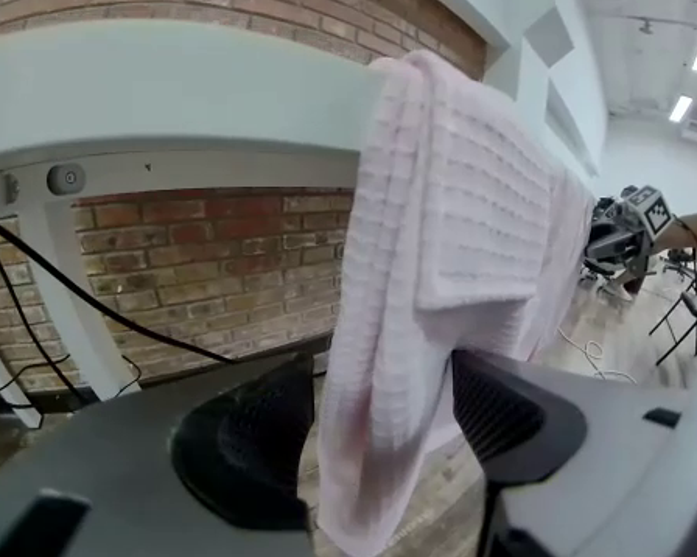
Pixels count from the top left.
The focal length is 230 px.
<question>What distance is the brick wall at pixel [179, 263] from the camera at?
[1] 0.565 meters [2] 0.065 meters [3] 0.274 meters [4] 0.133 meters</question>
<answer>[1]</answer>
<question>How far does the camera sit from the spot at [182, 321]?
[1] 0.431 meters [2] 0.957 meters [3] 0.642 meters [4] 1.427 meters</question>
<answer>[3]</answer>
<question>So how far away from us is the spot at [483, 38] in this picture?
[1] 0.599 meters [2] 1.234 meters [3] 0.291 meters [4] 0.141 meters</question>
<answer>[1]</answer>
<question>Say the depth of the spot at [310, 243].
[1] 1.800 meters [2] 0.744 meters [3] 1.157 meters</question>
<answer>[2]</answer>
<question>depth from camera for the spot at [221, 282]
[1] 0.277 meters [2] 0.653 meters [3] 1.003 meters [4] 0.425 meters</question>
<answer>[2]</answer>
